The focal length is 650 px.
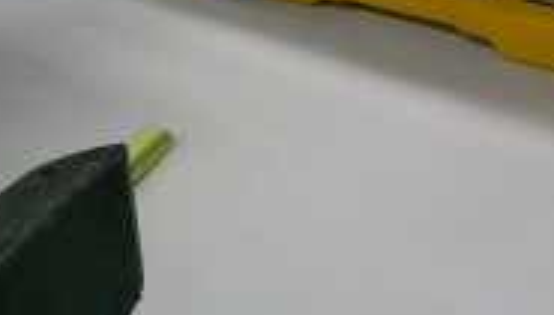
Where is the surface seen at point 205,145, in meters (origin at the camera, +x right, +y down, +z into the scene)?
(-0.030, -0.006, 0.296)

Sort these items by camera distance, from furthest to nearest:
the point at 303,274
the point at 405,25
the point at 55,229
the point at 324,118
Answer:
the point at 405,25 > the point at 324,118 > the point at 303,274 > the point at 55,229

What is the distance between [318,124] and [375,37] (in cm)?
8.4

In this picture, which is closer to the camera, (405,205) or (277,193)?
(405,205)

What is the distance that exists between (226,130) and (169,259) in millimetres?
80

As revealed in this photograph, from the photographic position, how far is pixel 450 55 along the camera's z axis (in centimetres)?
31.0

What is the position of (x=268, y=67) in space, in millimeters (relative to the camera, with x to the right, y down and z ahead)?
(-3, -47, 344)

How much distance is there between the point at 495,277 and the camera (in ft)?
0.630

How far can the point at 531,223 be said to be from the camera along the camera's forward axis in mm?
205

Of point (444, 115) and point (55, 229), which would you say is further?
point (444, 115)

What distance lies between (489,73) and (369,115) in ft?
0.198

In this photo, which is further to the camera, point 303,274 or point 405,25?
point 405,25

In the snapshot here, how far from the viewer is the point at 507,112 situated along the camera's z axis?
25.9 cm

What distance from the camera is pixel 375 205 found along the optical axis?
0.234m

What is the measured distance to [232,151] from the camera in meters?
0.287

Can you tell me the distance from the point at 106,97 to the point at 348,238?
0.185 meters

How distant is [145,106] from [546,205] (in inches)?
8.12

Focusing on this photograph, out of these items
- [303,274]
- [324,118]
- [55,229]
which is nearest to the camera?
[55,229]

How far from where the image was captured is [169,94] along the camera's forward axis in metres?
0.346

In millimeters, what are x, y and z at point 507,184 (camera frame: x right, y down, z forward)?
(82, 10, 223)

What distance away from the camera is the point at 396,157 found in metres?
0.253

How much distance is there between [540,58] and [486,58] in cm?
2.8

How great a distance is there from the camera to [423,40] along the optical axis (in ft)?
1.076
